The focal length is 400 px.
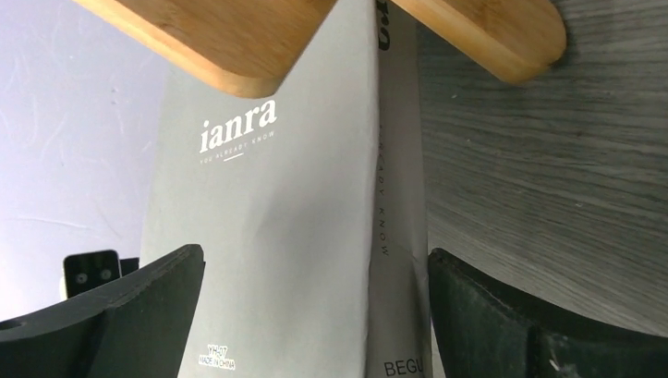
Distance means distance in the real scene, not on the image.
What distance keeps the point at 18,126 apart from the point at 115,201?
13.9cm

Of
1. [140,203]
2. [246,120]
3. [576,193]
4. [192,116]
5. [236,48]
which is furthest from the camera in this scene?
[140,203]

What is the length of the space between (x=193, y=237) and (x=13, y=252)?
0.46m

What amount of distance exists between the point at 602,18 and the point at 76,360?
0.17 meters

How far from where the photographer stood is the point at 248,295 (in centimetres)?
14.9

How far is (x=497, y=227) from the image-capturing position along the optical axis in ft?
0.61

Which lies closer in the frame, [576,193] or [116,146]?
[576,193]

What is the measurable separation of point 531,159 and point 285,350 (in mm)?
119

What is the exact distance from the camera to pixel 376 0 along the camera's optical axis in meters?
0.14

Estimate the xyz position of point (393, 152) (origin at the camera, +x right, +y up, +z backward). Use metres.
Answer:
(0.018, 0.011, -0.124)

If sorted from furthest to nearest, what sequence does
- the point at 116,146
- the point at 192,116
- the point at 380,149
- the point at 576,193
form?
the point at 116,146, the point at 192,116, the point at 576,193, the point at 380,149

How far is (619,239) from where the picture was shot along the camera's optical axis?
13.6 centimetres

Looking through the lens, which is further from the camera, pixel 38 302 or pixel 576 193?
pixel 38 302

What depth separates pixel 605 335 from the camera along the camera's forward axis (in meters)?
0.07

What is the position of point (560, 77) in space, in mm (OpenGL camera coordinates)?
(79, 39, -144)

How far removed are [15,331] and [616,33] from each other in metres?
0.17

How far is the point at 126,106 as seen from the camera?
1.647ft

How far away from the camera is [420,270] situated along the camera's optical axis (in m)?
0.12

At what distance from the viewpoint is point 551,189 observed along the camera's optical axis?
156 millimetres

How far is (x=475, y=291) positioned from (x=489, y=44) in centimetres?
7.5

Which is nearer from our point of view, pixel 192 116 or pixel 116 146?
pixel 192 116

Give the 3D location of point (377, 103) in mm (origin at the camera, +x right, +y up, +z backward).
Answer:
(13, 26, -124)

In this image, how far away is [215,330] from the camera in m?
0.16
